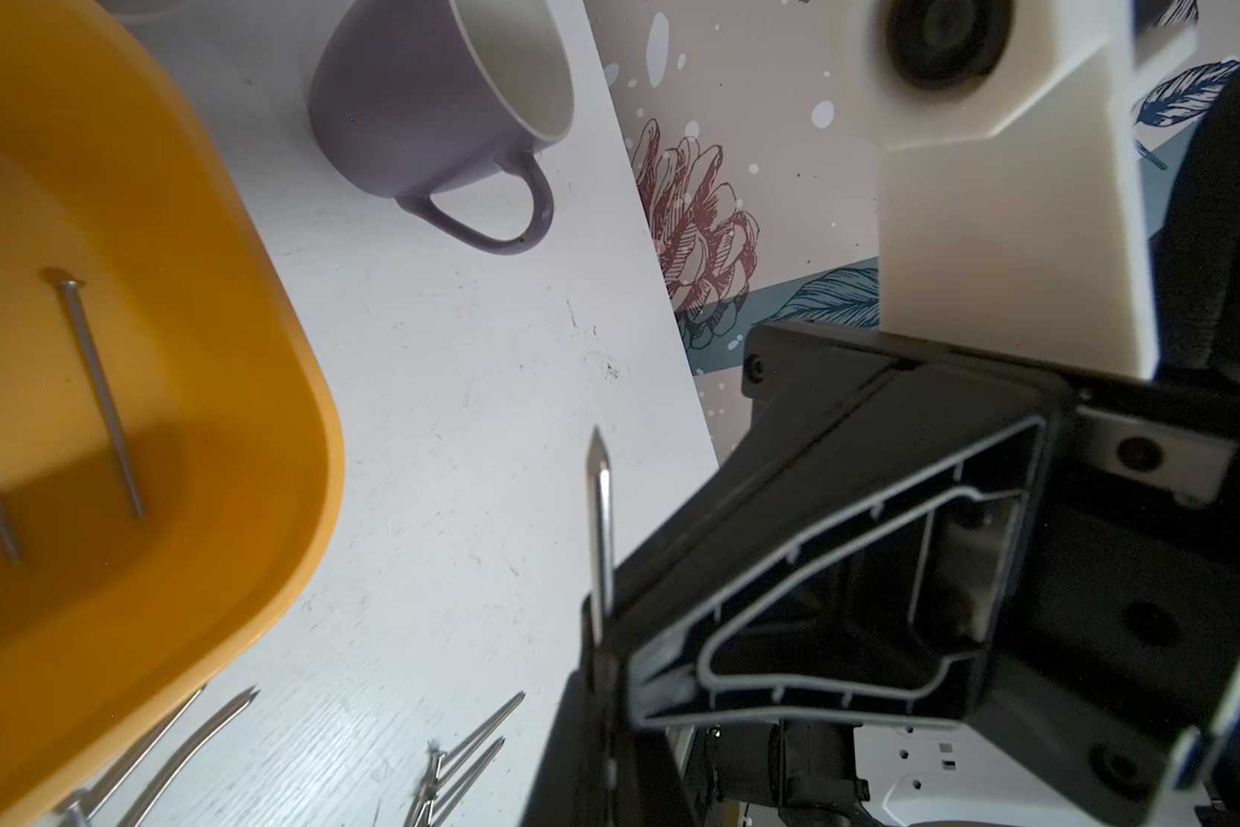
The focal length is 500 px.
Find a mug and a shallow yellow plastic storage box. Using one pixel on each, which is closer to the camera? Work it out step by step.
Mug: at (439, 98), depth: about 19.4 cm
Shallow yellow plastic storage box: at (66, 172), depth: about 14.6 cm
Compare the depths: 14.6 < 19.4
Closer: shallow yellow plastic storage box
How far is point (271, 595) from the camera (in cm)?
13.3
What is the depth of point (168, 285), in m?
0.154
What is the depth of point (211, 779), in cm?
16.7
